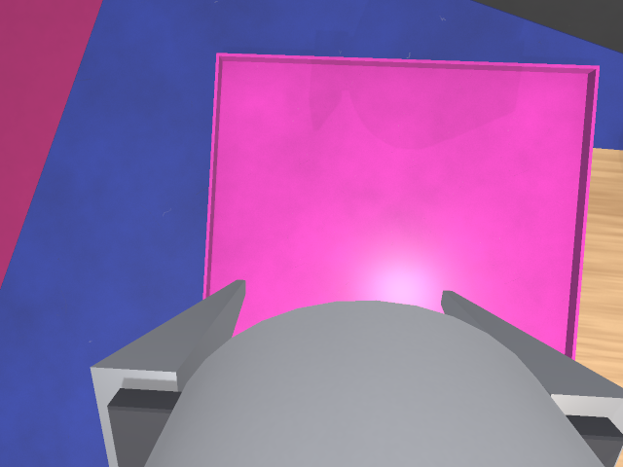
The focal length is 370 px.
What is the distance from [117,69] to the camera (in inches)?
11.03

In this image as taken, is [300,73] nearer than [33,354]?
Yes

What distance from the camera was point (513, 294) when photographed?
261 mm

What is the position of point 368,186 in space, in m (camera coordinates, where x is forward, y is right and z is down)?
(0.266, 0.041, -0.034)

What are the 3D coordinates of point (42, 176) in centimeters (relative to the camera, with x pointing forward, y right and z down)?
(28.6, -20.8, -4.4)

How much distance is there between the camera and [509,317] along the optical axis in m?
0.262

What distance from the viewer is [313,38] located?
270 millimetres

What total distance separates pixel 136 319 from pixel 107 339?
0.028 m

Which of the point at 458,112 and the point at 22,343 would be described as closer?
the point at 458,112

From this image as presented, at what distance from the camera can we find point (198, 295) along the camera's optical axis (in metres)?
0.280

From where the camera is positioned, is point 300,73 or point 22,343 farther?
point 22,343

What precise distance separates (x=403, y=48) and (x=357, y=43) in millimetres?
33

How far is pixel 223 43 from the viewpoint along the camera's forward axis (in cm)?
27.4

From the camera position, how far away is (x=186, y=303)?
0.281 metres

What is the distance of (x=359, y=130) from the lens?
0.872ft

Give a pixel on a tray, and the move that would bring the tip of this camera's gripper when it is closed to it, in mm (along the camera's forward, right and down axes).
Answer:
(402, 185), offset (115, 52, -58)

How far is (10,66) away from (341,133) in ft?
4.356

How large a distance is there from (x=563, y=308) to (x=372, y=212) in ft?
0.489
